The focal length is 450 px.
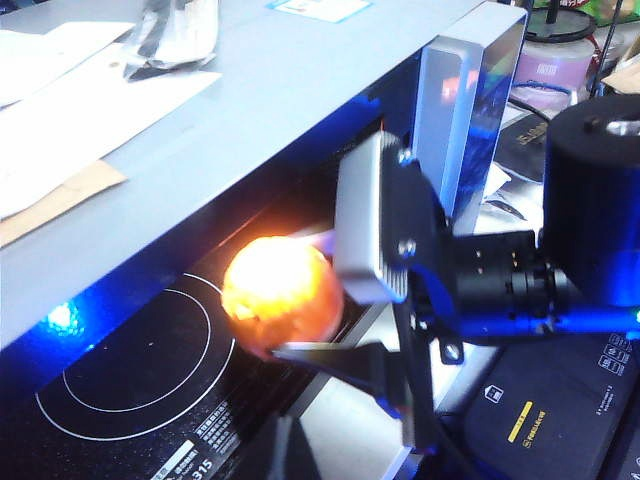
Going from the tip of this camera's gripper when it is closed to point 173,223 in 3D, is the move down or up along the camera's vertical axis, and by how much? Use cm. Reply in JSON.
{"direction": "up", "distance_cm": 4.4}

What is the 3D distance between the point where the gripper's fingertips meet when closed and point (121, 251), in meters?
0.092

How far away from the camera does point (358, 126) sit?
9.95 inches

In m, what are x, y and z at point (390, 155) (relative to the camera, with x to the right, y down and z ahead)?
(0.025, -0.035, 0.183)

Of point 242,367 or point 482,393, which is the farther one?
point 482,393

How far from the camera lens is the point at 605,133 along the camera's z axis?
0.178m

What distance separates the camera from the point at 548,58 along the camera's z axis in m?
0.696

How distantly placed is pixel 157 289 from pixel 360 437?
0.812ft

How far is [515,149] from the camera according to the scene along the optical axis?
58.0 cm

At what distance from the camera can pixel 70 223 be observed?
164 mm

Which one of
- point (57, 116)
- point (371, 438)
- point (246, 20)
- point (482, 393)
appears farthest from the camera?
point (482, 393)

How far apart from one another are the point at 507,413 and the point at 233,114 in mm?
562

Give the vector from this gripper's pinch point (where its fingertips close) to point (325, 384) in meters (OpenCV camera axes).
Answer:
(0.006, 0.084, 0.289)

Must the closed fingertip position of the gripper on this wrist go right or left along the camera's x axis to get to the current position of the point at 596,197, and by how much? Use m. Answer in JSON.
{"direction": "right", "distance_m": 0.113}

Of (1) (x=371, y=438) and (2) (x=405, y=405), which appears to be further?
(1) (x=371, y=438)

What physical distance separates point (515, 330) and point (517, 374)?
0.468 m

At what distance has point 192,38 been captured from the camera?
26.8 cm

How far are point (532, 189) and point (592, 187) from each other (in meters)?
0.401

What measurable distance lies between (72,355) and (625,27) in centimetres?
90.3

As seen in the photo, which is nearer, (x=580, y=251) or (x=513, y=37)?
(x=580, y=251)

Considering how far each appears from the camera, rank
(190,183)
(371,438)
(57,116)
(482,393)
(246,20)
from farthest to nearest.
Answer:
(482,393) → (371,438) → (246,20) → (57,116) → (190,183)

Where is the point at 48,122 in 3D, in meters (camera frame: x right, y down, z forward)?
(-0.130, -0.055, 0.212)

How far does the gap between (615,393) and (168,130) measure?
26.31 inches

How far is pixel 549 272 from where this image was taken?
22.2cm

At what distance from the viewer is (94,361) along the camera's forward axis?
1.238 ft

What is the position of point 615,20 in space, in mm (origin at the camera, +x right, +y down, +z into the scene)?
(380, -293, 600)

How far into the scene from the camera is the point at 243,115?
0.218 metres
